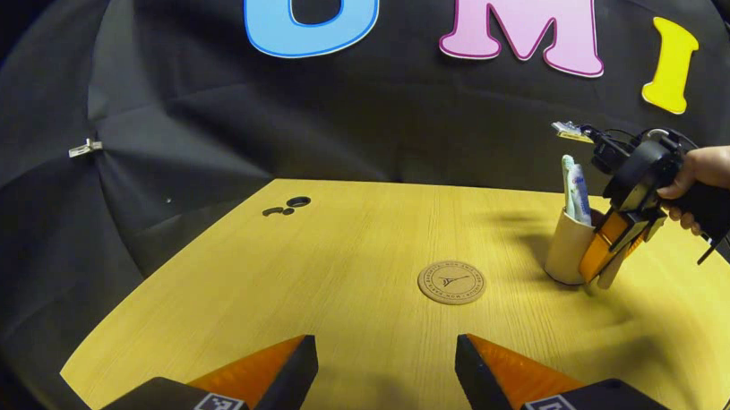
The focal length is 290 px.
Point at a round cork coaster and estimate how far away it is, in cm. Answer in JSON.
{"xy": [451, 282], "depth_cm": 35.3}
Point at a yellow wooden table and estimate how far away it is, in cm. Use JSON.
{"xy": [319, 270], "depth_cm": 38.0}
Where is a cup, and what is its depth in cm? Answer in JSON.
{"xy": [568, 248], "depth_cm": 32.6}
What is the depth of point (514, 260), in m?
0.390
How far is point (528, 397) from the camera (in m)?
0.078
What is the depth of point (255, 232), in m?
0.467
